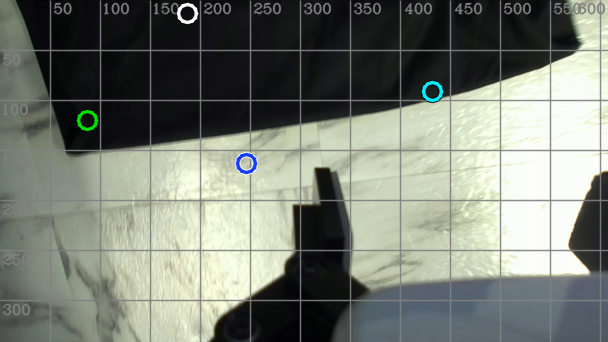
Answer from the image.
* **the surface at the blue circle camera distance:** 17 inches
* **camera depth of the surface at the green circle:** 17 inches
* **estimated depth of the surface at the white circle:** 16 inches
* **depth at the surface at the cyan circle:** 16 inches
